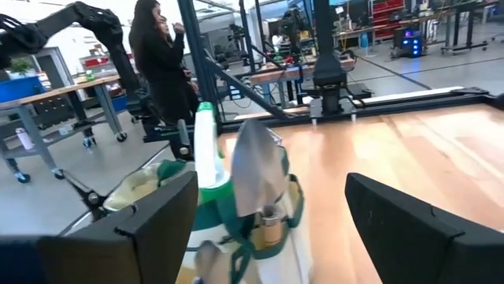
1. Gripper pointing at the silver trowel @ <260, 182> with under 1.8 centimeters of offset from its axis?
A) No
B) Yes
A) No
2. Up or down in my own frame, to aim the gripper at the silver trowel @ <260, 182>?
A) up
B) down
B) down
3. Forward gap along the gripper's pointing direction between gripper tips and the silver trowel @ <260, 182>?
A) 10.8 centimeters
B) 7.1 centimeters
B) 7.1 centimeters
